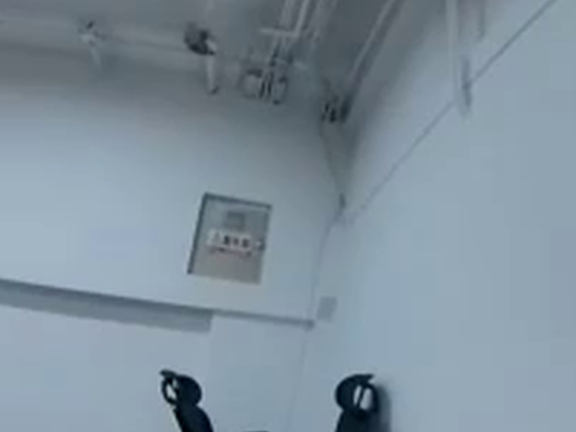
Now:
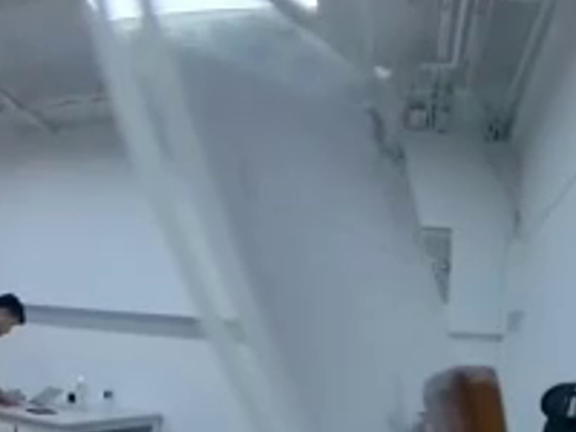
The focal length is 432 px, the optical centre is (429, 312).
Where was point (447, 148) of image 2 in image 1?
[279, 121]
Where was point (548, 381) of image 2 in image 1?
[344, 371]
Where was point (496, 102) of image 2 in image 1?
[336, 81]
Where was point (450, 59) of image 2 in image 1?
[294, 28]
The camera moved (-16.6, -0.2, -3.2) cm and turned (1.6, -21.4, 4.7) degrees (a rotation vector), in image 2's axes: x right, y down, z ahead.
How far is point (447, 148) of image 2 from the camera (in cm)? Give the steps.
In image 1: (279, 121)
Lens distortion: too large to triangulate
Depth by eye ≈ 294.6 cm
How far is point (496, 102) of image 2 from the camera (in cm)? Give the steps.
In image 1: (336, 81)
Lens distortion: too large to triangulate
Depth by eye ≈ 267.5 cm
